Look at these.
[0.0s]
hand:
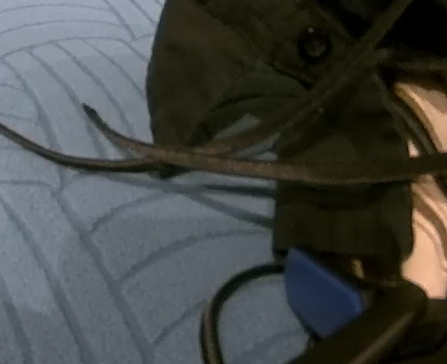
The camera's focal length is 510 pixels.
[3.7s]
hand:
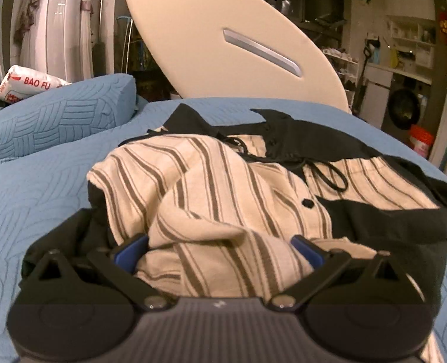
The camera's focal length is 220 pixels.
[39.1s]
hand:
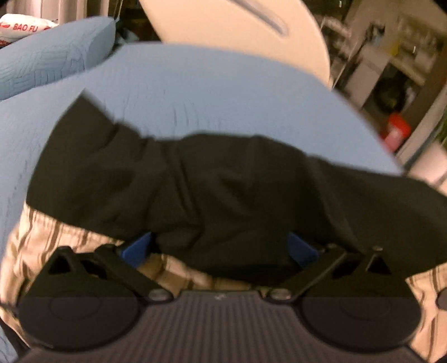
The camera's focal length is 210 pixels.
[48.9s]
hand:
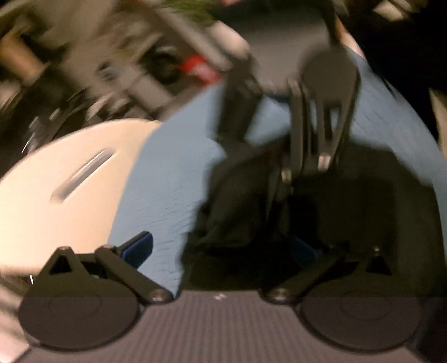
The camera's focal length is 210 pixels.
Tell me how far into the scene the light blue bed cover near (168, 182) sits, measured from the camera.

558 mm

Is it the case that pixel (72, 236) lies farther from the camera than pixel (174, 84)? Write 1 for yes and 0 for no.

0

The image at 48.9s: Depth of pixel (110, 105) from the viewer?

2422 mm

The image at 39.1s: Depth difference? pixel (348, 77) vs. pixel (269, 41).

1464 mm

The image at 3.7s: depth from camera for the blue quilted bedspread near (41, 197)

207 mm

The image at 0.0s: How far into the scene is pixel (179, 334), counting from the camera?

146 mm

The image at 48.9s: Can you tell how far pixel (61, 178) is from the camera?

723 mm

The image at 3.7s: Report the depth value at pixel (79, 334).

39 mm

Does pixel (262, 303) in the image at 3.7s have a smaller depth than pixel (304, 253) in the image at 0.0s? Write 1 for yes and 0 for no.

1

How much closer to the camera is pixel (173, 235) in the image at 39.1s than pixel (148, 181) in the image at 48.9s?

515 mm

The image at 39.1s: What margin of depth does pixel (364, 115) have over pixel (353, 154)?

1645 mm

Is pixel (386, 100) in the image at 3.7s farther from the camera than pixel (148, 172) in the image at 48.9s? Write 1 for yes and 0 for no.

1

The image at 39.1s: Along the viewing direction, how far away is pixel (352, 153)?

380 mm

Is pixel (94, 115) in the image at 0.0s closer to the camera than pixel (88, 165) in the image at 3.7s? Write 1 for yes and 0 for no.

1

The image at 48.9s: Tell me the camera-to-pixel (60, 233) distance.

692 mm

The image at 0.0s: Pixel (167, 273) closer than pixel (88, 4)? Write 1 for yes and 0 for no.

1

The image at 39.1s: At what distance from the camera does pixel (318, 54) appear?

739 mm

